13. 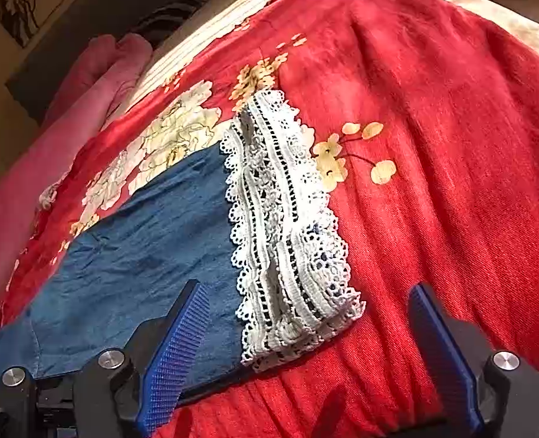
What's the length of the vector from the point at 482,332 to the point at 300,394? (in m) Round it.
Roughly 0.09m

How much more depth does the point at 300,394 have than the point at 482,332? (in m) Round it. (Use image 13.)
Roughly 0.04m

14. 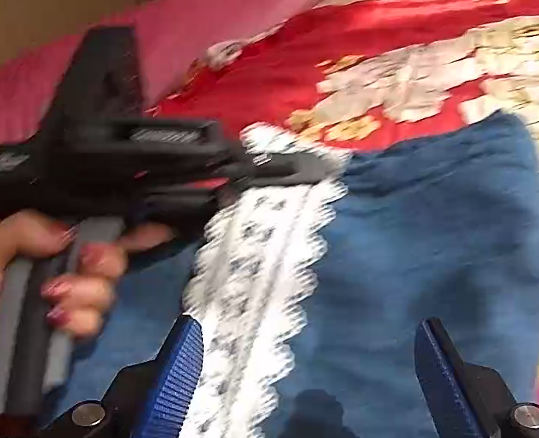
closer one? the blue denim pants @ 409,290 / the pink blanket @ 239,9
The blue denim pants

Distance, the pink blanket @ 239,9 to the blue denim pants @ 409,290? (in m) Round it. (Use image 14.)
Roughly 0.76m

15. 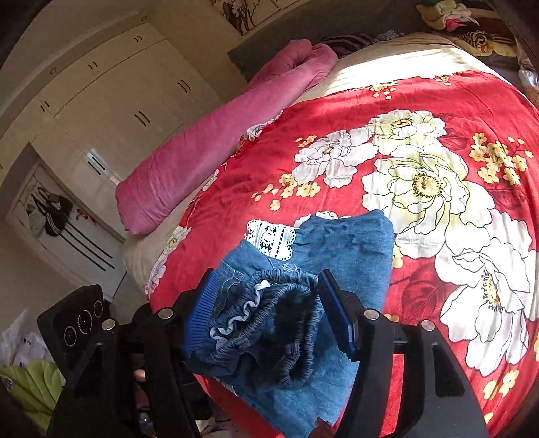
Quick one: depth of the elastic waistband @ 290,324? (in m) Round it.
Roughly 0.14m

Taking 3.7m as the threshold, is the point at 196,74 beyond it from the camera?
No

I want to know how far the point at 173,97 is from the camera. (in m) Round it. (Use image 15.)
Roughly 2.18m

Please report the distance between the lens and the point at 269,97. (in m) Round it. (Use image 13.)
Roughly 0.27m

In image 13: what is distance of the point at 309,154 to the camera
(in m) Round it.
Roughly 0.25m

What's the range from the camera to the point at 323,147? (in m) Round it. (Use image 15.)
Roughly 0.36m

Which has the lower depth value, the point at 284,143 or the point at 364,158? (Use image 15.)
The point at 364,158

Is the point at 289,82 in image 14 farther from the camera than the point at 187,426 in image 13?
Yes

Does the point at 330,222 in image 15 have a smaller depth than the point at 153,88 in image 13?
Yes

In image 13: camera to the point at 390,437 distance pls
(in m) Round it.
Roughly 0.15m

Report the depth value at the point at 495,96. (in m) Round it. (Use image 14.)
Roughly 0.30m

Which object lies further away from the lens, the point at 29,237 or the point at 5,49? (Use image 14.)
The point at 5,49

